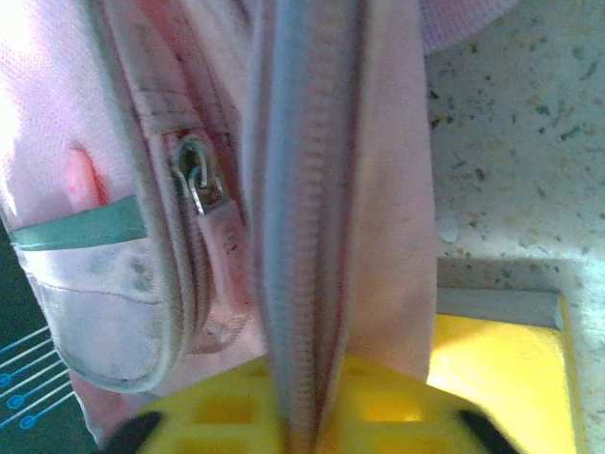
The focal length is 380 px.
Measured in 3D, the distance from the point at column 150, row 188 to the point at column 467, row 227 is 90 millimeters.
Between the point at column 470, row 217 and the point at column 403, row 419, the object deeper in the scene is the point at column 470, row 217.
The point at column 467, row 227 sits 111 millimeters from the camera.
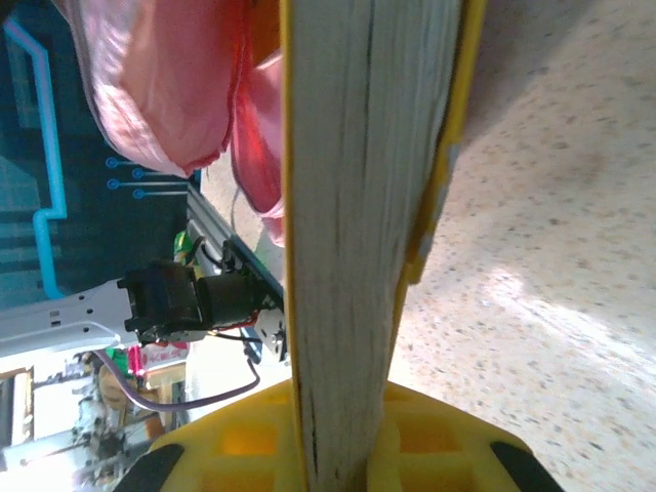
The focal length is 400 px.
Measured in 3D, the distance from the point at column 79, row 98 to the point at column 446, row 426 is 700 millimeters.
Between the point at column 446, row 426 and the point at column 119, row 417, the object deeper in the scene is the point at column 119, row 417.
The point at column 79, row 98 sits 590 millimeters from the camera.
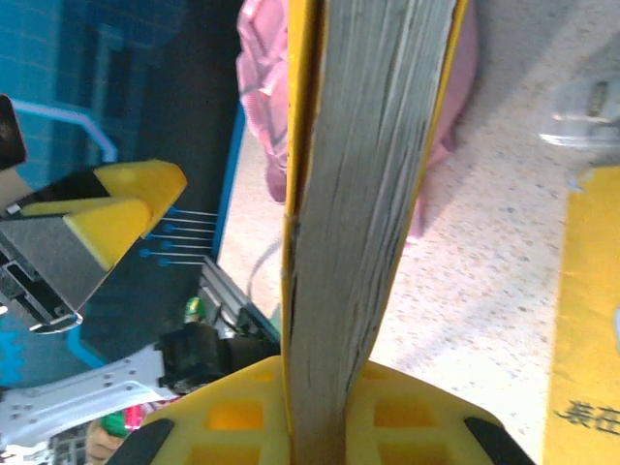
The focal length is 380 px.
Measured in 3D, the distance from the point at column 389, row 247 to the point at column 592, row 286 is 234 millimeters.
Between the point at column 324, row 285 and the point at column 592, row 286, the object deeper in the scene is the point at column 592, row 286.
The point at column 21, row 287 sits 204 millimeters from the camera.
